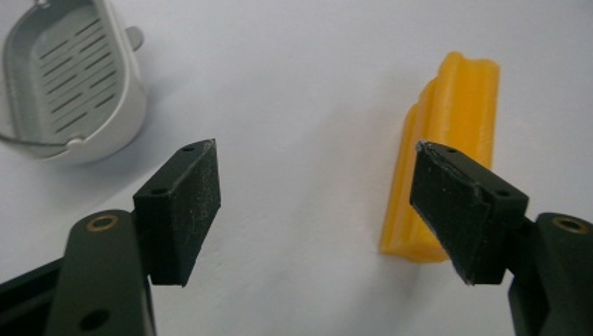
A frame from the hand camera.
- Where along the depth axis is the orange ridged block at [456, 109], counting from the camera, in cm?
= 15.7
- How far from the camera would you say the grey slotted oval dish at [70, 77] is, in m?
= 0.204
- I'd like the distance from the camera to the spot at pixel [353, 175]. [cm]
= 21.2
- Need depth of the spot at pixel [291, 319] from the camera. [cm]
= 17.9
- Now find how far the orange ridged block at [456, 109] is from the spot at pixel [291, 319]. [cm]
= 14.9
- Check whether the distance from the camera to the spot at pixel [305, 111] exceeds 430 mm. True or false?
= False
